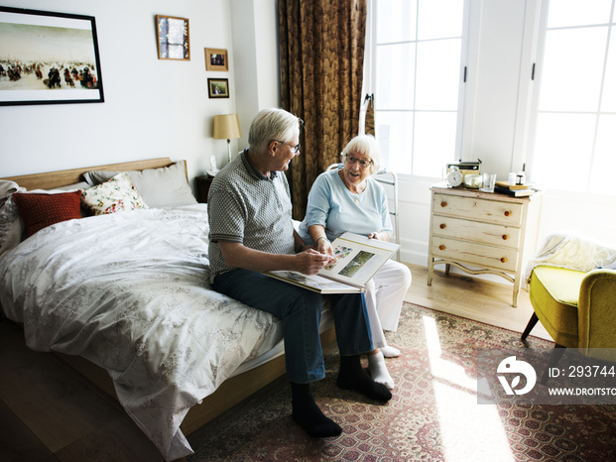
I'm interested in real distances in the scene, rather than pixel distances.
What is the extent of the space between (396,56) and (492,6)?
0.80 metres

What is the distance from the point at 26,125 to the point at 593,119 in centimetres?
358

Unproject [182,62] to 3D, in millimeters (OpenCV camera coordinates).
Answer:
(-1002, -1339, 3687)

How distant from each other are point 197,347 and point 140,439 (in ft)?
1.84

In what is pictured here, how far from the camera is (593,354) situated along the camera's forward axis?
191cm

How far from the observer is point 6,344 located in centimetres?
263

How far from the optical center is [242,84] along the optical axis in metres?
4.05

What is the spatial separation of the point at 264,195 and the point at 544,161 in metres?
2.14

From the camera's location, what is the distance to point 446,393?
2.09 metres

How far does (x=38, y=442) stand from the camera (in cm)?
188

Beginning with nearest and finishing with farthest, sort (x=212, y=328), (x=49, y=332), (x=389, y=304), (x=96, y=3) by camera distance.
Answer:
(x=212, y=328), (x=49, y=332), (x=389, y=304), (x=96, y=3)

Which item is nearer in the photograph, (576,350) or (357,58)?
(576,350)

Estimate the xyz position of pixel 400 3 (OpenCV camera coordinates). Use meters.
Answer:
(0.70, -1.74, 3.49)

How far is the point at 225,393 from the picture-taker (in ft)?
5.98

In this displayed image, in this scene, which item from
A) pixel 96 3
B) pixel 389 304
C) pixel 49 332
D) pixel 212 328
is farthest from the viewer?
pixel 96 3

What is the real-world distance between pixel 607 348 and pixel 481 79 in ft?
6.61

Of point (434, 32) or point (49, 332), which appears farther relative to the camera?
point (434, 32)

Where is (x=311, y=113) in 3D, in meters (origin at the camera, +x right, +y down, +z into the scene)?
(0.04, -1.01, 3.93)

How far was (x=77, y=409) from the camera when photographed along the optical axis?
2.07 m

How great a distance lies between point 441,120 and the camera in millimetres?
3468

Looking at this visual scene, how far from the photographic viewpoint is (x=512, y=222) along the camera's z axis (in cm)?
281

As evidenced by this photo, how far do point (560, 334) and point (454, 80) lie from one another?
6.70ft

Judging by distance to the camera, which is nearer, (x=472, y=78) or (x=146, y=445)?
(x=146, y=445)
